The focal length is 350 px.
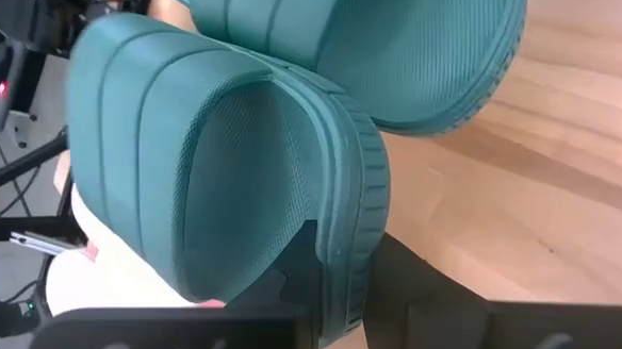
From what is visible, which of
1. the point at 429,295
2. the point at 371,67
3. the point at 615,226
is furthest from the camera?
the point at 615,226

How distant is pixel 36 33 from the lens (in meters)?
0.49

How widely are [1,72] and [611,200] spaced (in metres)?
1.19

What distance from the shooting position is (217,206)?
0.12 metres

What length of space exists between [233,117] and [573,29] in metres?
0.27

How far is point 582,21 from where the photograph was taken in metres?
0.25

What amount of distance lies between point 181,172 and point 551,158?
0.26 m

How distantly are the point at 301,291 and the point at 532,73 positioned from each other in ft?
0.92

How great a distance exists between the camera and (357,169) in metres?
0.09

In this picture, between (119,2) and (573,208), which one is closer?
(573,208)

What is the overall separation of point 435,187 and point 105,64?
25.7 cm

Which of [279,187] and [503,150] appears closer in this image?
[279,187]

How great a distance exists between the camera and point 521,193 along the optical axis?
10.27 inches

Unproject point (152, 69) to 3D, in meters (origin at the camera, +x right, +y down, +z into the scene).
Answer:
(-0.050, -0.033, 0.108)

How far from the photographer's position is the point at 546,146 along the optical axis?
0.835 ft

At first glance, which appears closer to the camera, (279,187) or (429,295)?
(429,295)

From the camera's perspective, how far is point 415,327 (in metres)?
0.06

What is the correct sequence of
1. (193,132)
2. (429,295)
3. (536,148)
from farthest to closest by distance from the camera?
(536,148)
(193,132)
(429,295)

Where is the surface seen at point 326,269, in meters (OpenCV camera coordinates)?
(0.004, 0.024, 0.086)

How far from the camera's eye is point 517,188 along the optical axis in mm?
263

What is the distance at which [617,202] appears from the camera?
0.754ft

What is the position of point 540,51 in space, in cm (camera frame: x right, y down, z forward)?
(17.4, -9.3, 26.2)

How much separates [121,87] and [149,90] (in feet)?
0.04
